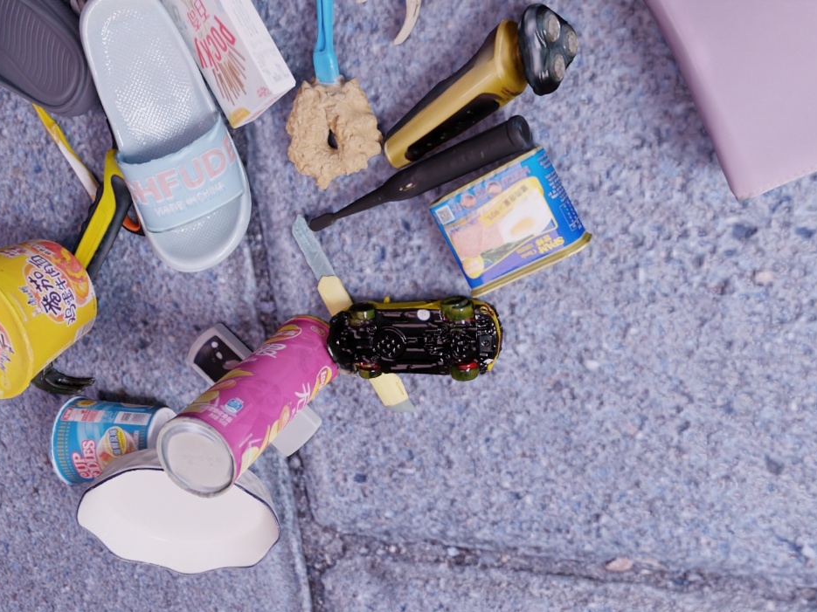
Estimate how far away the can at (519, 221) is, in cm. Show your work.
Edges: (451, 252), (567, 194)
True size across the view ≈ 10.1 cm
Apparent size = √((567 - 451)² + (252 - 194)²) = 130 px
Focal length ≈ 800 px
Depth = focal length × true size / apparent size = 800 × 10.1 / 130 = 62.2 cm
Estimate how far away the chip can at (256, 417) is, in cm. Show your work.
Edges: (164, 470), (328, 331)
True size across the view ≈ 18.3 cm
Apparent size = √((328 - 164)² + (470 - 331)²) = 215 px
Depth = focal length × true size / apparent size = 800 × 18.3 / 215 = 68.1 cm
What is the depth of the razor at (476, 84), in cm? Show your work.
Edges: (384, 146), (577, 36)
True size across the view ≈ 16.7 cm
Apparent size = √((577 - 384)² + (146 - 36)²) = 222 px
Depth = focal length × true size / apparent size = 800 × 16.7 / 222 = 60.2 cm
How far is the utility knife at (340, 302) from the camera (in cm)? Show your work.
Edges: (293, 223), (404, 411)
True size across the view ≈ 20.0 cm
Apparent size = √((404 - 293)² + (411 - 223)²) = 218 px
Depth = focal length × true size / apparent size = 800 × 20.0 / 218 = 73.4 cm
